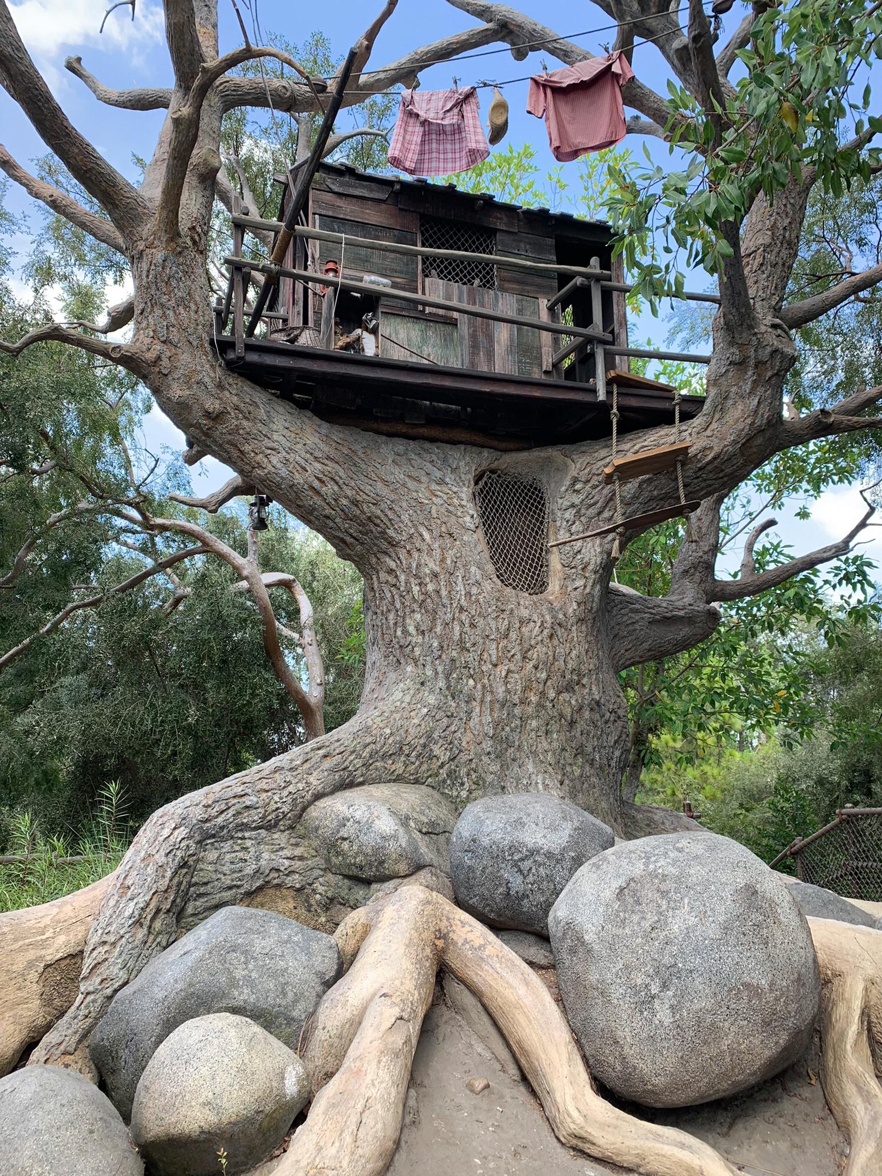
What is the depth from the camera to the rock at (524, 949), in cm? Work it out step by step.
Opposite edges: (505, 929), (553, 968)
Physical span across the line of sight: about 40.0 cm
Apparent span = sqrt((553 - 505)^2 + (968 - 929)^2) = 62 px
Focal length: about 870 px
Depth = focal length * physical span / apparent span = 870 * 40.0 / 62 = 561.3 cm
